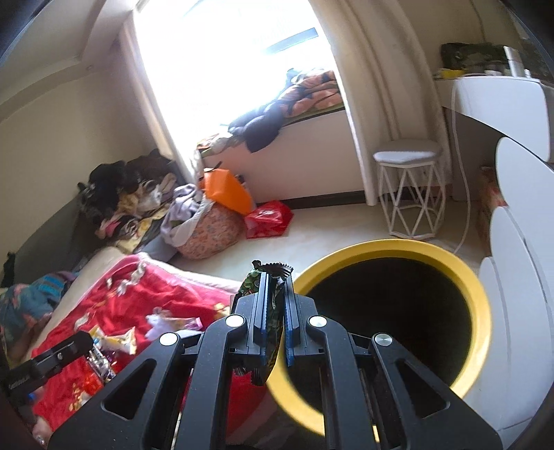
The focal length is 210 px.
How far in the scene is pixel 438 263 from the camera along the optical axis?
0.215 m

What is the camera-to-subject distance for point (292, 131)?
1301 millimetres

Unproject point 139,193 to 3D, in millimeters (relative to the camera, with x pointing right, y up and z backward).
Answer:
(-1149, 281, -1514)

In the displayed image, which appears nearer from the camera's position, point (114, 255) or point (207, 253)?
point (114, 255)

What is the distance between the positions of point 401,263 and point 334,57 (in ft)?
3.125

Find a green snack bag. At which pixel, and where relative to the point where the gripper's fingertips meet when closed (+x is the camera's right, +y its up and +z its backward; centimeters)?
[274, 305], offset (-0.2, -0.3, 2.6)

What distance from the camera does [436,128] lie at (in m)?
0.786

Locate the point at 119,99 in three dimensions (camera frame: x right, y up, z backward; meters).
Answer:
(-2.088, 1.704, -1.863)

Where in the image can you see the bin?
[481,312]

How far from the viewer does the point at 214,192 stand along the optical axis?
146.7cm

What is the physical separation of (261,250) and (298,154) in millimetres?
694

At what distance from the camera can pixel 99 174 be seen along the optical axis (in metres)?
1.357

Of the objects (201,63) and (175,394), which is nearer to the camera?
(175,394)

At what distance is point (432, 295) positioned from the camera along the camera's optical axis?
0.231 m

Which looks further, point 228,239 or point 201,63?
point 201,63

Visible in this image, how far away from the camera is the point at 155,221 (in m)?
1.614

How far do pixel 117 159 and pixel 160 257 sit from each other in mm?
1500

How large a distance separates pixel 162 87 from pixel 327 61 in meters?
1.439

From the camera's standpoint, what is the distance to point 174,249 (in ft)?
5.631
